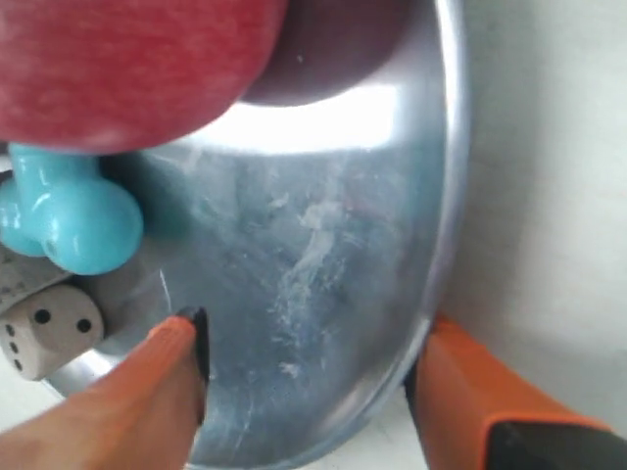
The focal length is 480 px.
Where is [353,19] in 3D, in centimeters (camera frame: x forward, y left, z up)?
(9.3, -0.8, 3.7)

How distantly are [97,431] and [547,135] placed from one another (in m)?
0.089

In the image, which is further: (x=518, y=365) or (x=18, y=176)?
(x=18, y=176)

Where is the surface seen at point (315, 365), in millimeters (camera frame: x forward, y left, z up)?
(127, -1, -40)

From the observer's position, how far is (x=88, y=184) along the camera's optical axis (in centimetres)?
14.1

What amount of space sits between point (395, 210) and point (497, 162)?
0.022m

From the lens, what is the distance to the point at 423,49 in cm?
8.8

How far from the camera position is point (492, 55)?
9.1cm

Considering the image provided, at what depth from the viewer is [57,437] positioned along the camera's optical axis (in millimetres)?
64

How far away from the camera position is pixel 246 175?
0.124 m

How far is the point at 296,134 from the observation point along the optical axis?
0.111 meters

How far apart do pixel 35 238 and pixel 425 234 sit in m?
0.117

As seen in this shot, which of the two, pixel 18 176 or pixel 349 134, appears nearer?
pixel 349 134

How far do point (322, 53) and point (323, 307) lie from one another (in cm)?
6.1

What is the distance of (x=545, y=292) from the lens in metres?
0.103

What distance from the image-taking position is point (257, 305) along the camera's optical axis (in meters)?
0.136

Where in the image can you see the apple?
[126,59]

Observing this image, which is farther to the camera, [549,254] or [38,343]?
[38,343]
